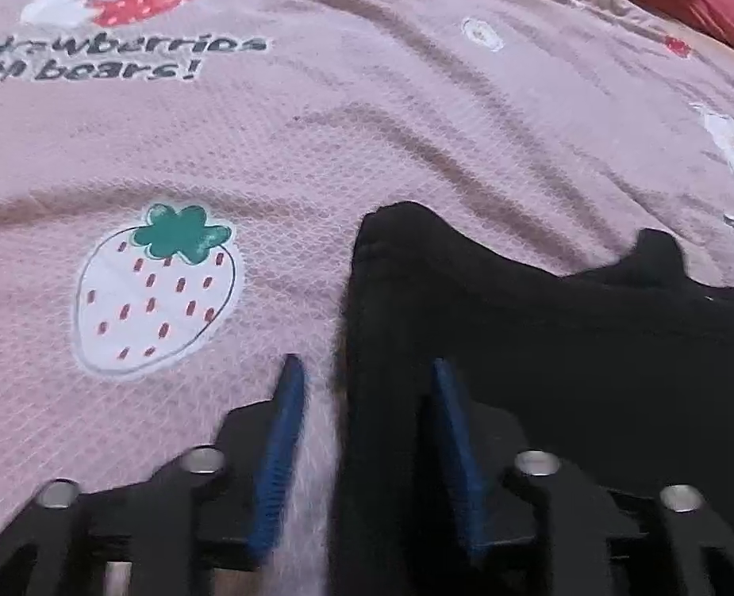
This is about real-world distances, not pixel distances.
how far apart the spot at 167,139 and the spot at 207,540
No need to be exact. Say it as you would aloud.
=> Seven inches
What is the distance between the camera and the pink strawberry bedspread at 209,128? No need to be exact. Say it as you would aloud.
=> Eight inches
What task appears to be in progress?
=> Possibly handling or folding black fabric
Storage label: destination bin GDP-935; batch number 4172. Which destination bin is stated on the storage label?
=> The stated destination bin is GDP-935.
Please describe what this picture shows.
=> A two-jawed gripper is positioned over a black fabric item lying on a pink cloth decorated with strawberry prints.
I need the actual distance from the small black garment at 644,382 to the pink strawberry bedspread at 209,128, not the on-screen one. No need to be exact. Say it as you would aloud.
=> Eight inches
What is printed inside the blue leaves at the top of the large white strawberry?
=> The leaves at the top of the large white strawberry are green, not blue.
